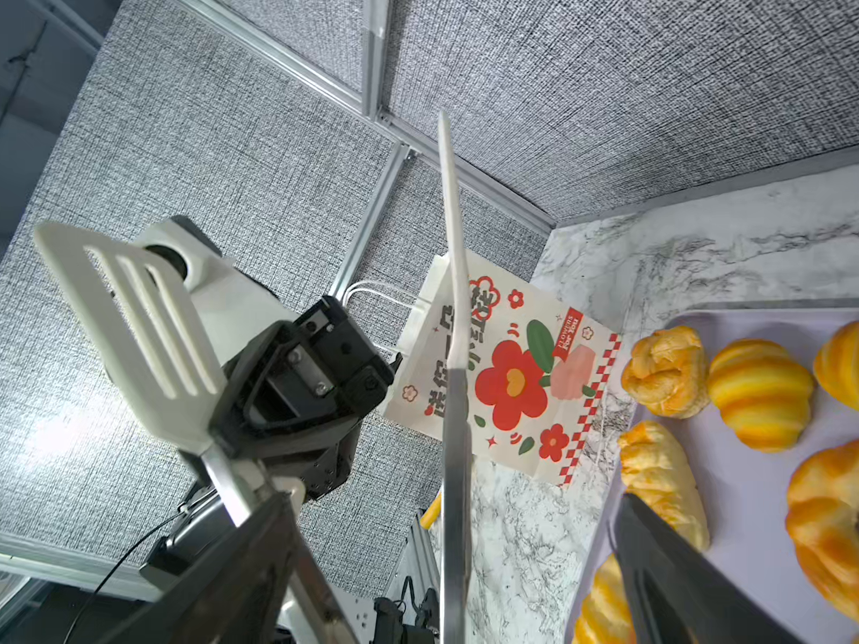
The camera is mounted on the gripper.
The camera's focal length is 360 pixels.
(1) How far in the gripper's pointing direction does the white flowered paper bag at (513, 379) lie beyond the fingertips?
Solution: about 0.312 metres
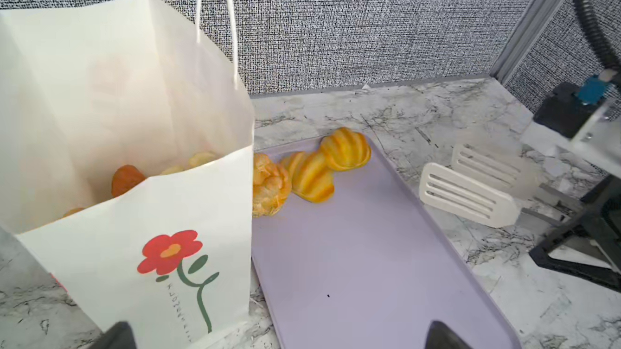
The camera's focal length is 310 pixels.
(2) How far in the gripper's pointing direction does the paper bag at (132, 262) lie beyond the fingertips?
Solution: about 0.064 metres
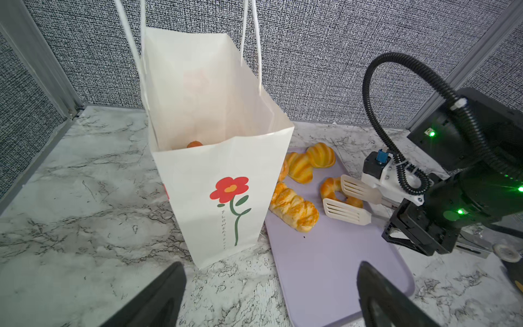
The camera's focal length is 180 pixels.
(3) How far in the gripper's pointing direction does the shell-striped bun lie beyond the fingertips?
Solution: about 0.383 metres
